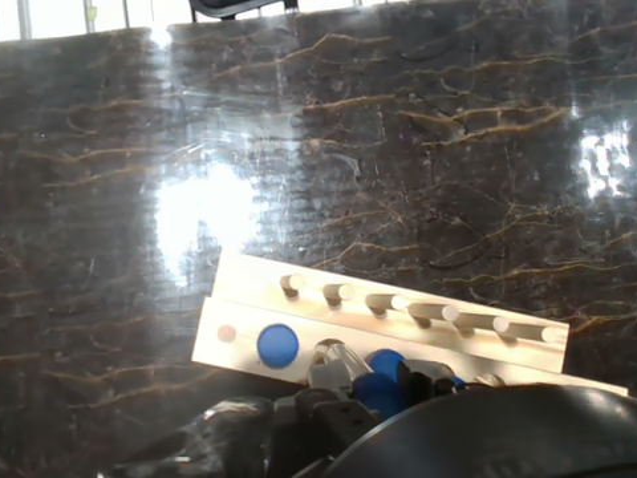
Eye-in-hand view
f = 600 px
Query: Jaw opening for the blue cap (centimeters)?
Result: 2.0 centimetres
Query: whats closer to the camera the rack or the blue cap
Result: The blue cap
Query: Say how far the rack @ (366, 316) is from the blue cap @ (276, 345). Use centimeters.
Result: 11.9 centimetres
